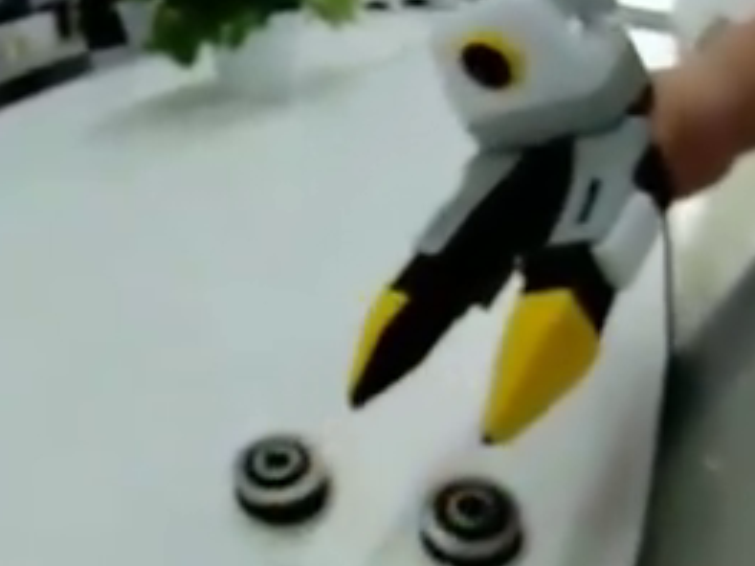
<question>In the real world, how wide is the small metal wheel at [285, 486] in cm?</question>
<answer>My estimate is 4.1 centimeters.</answer>
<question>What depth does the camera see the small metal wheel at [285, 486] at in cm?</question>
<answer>Depth: 25.1 centimeters.</answer>
